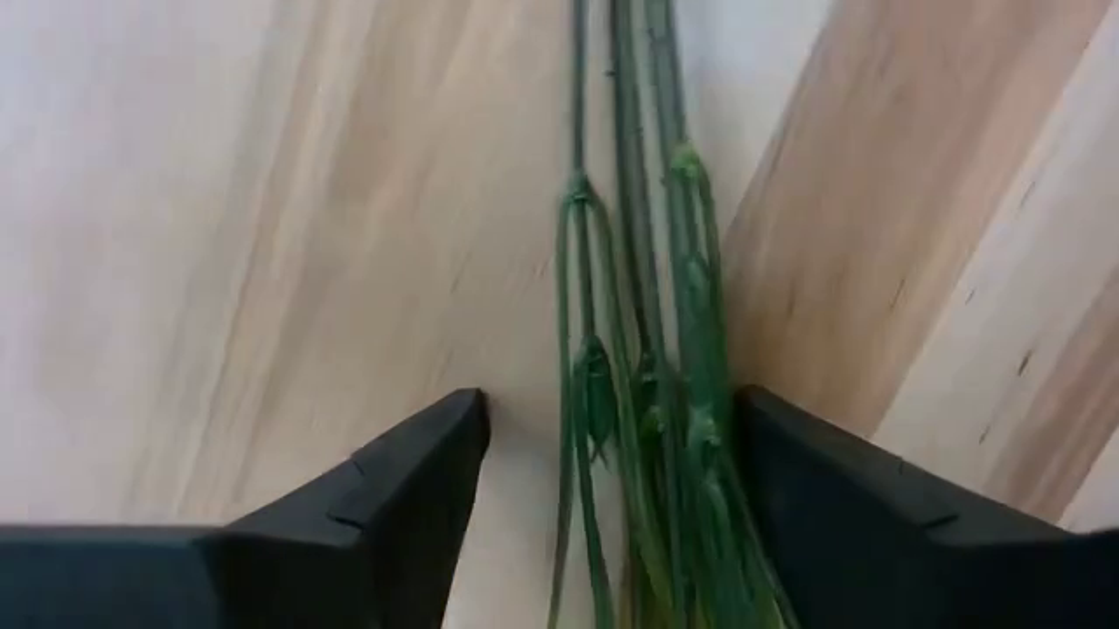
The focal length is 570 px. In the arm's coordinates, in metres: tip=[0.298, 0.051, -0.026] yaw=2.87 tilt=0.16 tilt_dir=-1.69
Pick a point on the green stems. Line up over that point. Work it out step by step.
Green stems: at (639, 402)
Where the gripper would land: (615, 418)
Gap right in the picture ≈ 0.003 m
Gap up in the picture ≈ 0.008 m
Picture right, in the arm's axes = (cos(yaw), sin(yaw)) = (cos(2.87), sin(2.87)) = (-0.963, 0.268)
Picture up, in the arm's axes = (-sin(yaw), cos(yaw)) = (-0.268, -0.963)
Move = gap right * picture right + gap up * picture up = 0.003 * (-0.963, 0.268) + 0.008 * (-0.268, -0.963) = (-0.005, -0.007) m
Goal = tip + move = (0.298, 0.051) + (-0.005, -0.007) = (0.293, 0.044) m
Length of the move = sqrt((-0.005)^2 + (-0.007)^2) = 0.009 m
Lined up to begin with (within 0.02 m)? 0.009 < 0.02, so yes
